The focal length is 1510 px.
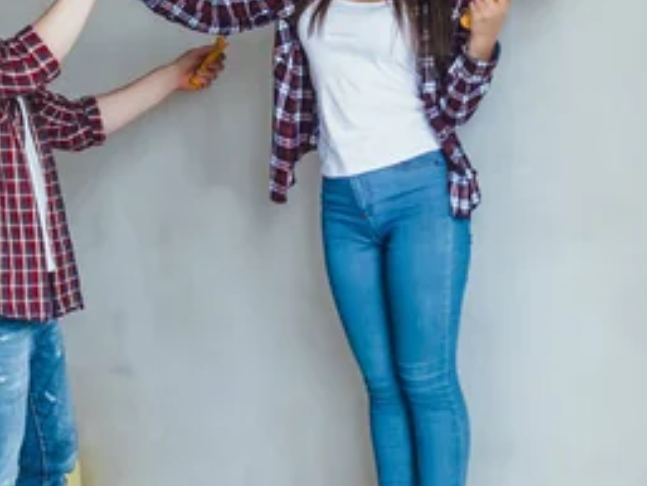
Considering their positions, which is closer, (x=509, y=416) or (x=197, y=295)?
(x=509, y=416)

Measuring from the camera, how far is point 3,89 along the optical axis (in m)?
2.85

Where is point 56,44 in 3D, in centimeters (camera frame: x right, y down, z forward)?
(-51, -38, 288)

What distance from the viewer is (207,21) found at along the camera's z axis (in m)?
3.06

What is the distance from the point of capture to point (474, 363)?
3042 millimetres

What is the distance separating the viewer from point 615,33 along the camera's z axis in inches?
107

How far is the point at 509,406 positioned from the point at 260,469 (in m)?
0.86

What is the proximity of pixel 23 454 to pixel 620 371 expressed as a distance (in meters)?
1.28

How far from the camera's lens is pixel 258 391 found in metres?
3.61

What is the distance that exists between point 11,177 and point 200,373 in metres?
0.99

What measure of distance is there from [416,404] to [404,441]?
108 millimetres

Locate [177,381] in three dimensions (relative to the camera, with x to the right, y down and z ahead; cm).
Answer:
(-37, 35, 387)

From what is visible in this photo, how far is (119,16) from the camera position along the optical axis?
3.84m

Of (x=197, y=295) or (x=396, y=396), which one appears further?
(x=197, y=295)

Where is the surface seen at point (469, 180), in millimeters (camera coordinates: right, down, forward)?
(278, -120, 2879)

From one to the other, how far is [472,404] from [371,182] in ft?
1.71

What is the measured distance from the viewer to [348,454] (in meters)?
3.40

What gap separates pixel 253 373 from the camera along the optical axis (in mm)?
3620

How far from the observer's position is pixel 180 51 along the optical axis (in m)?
3.67

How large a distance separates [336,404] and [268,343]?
252 mm
